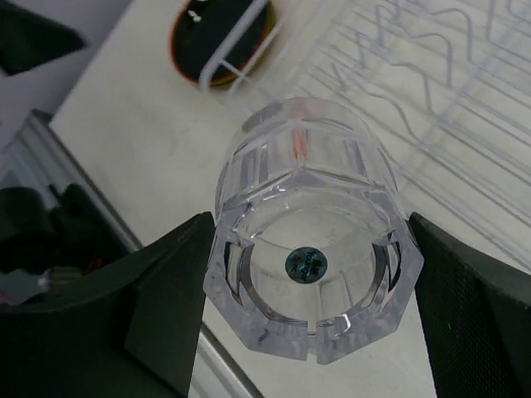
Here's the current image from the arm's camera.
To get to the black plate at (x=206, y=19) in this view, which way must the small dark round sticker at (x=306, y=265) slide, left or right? left
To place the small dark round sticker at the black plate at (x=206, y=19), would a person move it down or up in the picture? up
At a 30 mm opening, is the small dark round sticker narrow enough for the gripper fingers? yes
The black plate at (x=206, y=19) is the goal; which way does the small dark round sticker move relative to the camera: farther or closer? farther
